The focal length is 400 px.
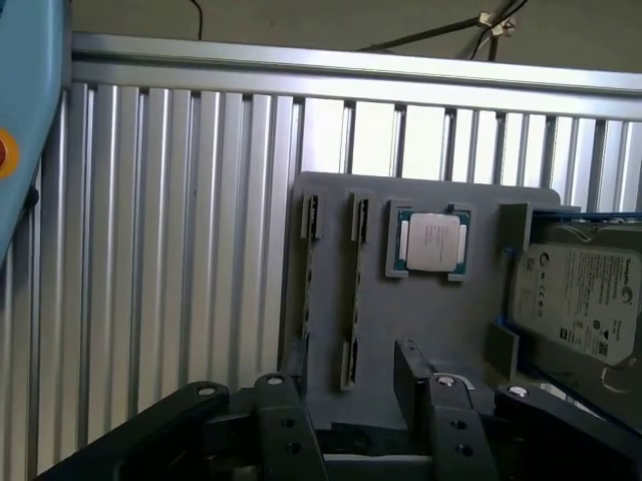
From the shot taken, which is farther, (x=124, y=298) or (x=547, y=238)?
(x=124, y=298)

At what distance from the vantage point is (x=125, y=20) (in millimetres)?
1185

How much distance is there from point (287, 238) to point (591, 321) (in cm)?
20.9

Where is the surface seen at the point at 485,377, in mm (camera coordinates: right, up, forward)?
(132, -106, 313)

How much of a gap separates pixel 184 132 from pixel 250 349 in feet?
0.59

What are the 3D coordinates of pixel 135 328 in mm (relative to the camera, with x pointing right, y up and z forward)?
(-149, -67, 319)

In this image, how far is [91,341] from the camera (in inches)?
12.43

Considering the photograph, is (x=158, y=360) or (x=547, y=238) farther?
(x=158, y=360)

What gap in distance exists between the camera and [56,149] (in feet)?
1.01

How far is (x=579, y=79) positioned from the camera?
309 mm

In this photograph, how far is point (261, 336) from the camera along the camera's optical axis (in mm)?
319

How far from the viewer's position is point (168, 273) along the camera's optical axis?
0.32 metres

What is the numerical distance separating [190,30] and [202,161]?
3.597 ft

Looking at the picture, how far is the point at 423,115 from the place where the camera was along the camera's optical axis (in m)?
0.31

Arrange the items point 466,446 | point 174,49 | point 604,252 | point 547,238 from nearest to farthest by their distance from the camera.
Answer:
1. point 466,446
2. point 604,252
3. point 547,238
4. point 174,49

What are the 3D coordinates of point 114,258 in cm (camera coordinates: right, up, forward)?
(-16.4, -1.0, 31.4)

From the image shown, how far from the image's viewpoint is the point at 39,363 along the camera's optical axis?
31.6 cm

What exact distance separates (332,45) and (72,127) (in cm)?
102.4

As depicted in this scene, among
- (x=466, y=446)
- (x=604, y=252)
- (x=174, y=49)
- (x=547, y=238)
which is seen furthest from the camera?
(x=174, y=49)

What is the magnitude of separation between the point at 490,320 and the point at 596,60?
1.29 m

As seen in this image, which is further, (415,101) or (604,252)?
(415,101)

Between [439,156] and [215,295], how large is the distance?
21.0 centimetres

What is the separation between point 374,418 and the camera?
1.028 feet
